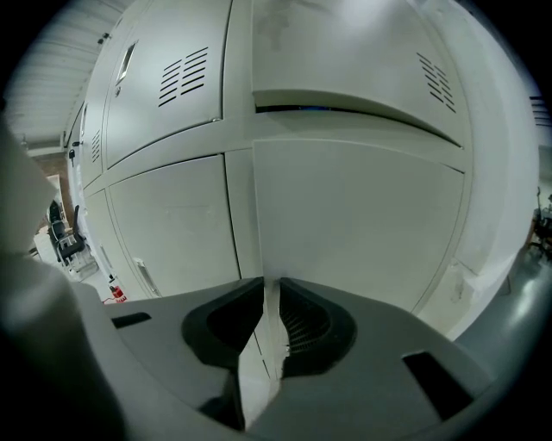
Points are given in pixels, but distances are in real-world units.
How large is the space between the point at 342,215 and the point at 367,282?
0.10 metres

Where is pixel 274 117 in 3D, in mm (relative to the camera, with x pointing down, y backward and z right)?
(-81, -90, 0)

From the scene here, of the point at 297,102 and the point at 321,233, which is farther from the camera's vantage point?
the point at 321,233

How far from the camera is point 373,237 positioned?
11.6 cm

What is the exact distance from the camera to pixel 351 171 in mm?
106

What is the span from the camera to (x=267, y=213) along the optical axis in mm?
122

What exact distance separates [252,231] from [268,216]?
22 mm

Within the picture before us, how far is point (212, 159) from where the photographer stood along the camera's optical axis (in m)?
0.11

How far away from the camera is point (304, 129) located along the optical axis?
0.09 meters

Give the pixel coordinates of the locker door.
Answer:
(269, 314)

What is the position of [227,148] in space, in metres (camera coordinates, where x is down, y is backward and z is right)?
(-0.060, -0.103, -0.041)

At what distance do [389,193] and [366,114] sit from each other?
7.4 cm

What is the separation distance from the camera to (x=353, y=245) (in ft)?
0.39

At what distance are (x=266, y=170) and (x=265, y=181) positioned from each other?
0.034 feet

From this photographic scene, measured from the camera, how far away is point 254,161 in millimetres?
104

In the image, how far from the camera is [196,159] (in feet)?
0.36

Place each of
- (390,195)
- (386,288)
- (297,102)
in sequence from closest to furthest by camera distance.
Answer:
(297,102) < (390,195) < (386,288)

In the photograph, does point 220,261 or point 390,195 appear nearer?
point 390,195
